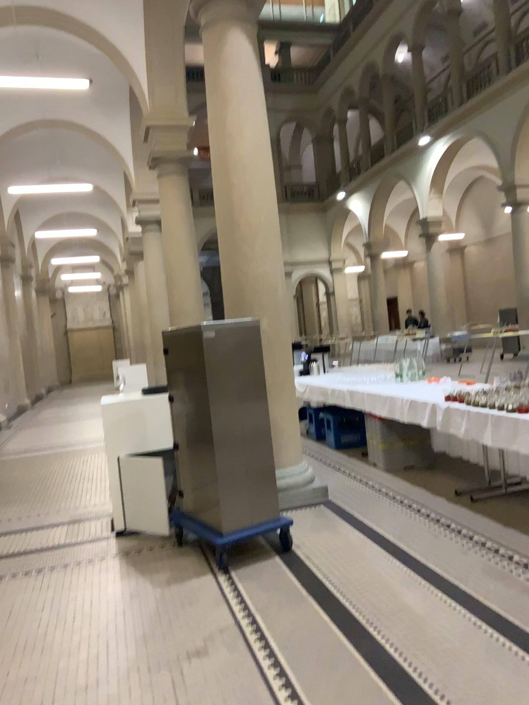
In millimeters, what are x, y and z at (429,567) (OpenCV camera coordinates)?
(908, 1200, 3252)

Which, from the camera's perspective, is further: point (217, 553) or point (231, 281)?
point (231, 281)

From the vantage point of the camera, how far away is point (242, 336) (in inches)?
144

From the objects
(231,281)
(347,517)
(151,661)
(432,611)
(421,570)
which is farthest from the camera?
(231,281)

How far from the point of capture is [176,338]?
3.79 metres

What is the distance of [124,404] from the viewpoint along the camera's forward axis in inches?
175

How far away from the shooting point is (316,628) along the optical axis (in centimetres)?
273

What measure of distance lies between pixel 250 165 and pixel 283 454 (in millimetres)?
2380

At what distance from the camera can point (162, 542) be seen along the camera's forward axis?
4.12 meters

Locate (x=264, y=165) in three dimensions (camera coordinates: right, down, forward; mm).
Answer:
(-9, -1508, 4785)

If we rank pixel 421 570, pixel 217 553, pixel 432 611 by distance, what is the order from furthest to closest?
pixel 217 553 → pixel 421 570 → pixel 432 611

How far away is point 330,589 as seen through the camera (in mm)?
3102

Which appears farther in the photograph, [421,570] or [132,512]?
[132,512]

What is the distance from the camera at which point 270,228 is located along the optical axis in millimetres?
4762

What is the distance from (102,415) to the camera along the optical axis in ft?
14.5

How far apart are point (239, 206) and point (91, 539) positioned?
2782mm

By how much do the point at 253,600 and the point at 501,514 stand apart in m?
2.00

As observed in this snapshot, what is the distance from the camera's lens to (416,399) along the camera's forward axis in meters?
4.67

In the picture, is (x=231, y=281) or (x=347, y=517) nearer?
(x=347, y=517)

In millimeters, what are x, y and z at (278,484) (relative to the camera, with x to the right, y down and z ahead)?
(100, 1062, 4648)

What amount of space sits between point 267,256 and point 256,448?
175cm

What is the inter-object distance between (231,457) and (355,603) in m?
1.11

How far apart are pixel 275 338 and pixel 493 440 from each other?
188cm
